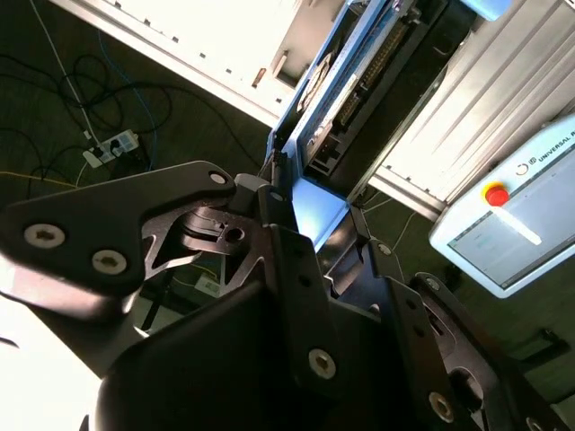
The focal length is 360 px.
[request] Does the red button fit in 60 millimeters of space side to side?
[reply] Yes
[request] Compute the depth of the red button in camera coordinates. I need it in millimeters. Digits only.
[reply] 516
